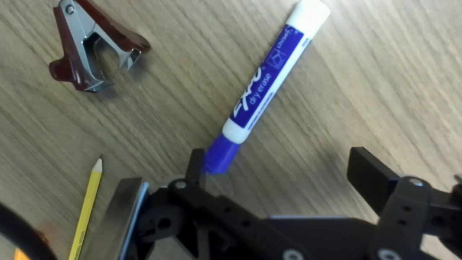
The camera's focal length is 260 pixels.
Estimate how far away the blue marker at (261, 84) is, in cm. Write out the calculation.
True span ~ 1.7 cm
Edge pixels: (252, 78), (274, 94)
Span in the image = sqrt((274 - 252)**2 + (94 - 78)**2) = 27 px
Depth = focal length * true span / span in the image = 260 * 1.7 / 27 = 16.4 cm
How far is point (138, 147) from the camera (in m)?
0.20
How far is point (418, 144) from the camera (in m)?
0.18
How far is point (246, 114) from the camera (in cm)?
17.1
